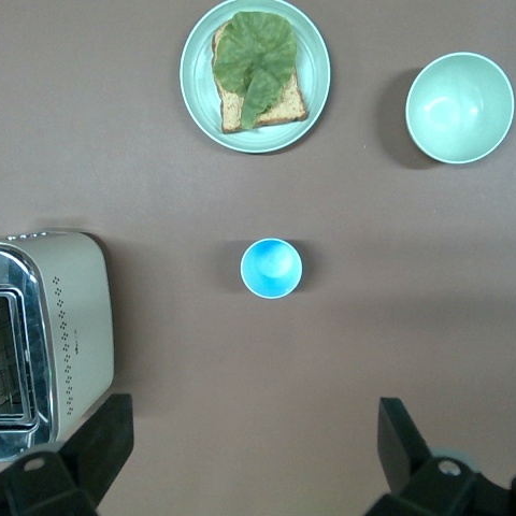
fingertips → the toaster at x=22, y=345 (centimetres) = 40.2
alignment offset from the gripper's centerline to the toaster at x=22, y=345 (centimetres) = left 27.7 and down 5.4
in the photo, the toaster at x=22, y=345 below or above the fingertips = above
